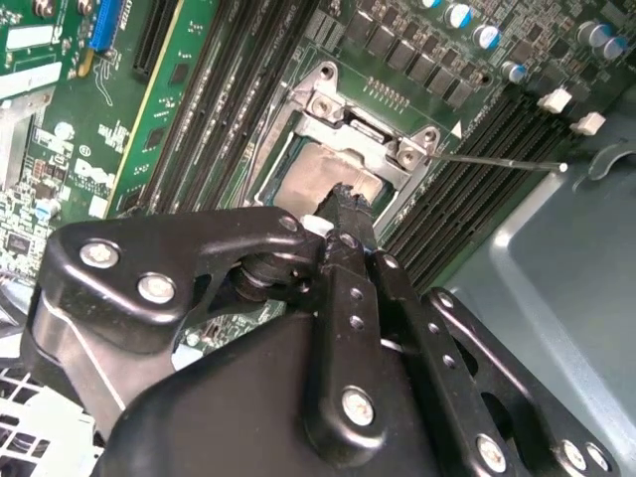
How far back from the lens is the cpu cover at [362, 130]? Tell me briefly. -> Around 177 millimeters.
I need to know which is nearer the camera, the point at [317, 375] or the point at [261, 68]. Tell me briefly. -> It looks like the point at [317, 375] is nearer.
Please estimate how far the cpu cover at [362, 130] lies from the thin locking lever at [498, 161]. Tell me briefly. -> That's roughly 68 millimeters.
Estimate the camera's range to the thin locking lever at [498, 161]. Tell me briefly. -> 187 millimeters from the camera.
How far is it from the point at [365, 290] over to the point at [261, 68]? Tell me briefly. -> Best guess: 116 millimeters.
